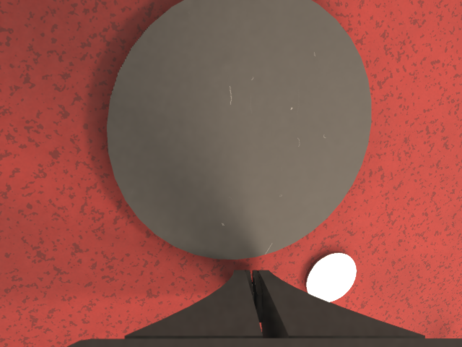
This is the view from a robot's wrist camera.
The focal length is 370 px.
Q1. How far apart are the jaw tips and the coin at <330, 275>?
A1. 3.5 cm

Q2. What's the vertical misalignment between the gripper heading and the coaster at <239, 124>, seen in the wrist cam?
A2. up by 5.9 cm

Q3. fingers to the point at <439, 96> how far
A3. 10.1 cm

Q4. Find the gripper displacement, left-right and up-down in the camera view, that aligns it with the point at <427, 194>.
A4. right by 7.5 cm, up by 3.0 cm

